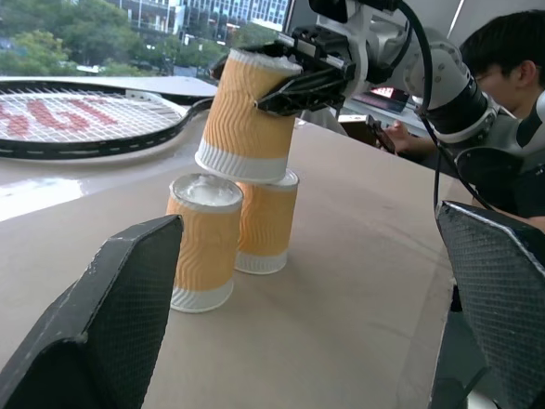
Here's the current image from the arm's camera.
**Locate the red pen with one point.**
I don't see any red pen in this image.

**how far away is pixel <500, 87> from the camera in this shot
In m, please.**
Approximately 0.917 m.

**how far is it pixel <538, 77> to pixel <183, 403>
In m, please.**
Approximately 1.071 m.

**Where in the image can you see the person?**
<518, 92>

